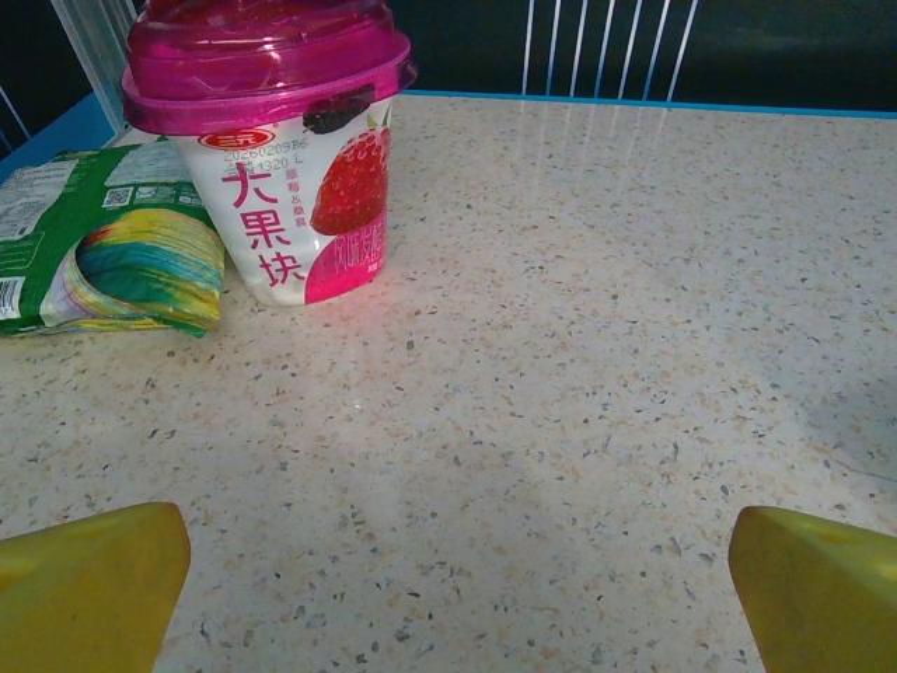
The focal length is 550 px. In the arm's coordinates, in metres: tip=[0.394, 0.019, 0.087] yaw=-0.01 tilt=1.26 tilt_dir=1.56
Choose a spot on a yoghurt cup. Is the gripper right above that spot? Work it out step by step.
Yoghurt cup: at (266, 140)
Spot straight below the gripper: (451, 662)
Offset right in the image ≈ -0.063 m
Offset up in the image ≈ 0.126 m
Image right, in the arm's axes = (cos(yaw), sin(yaw)) = (cos(-0.01), sin(-0.01)) = (1.000, -0.010)
Image up, in the arm's axes = (-sin(yaw), cos(yaw)) = (0.010, 1.000)
Move = offset right × image right + offset up × image up = -0.063 × (1.000, -0.010) + 0.126 × (0.010, 1.000) = (-0.062, 0.127) m
New position = tip + move = (0.394, 0.019) + (-0.062, 0.127) = (0.332, 0.146) m
Length of the move = √((-0.062)² + 0.127²) = 0.141 m
Lined up (within 0.02 m)? 0.141 ≥ 0.02, so no
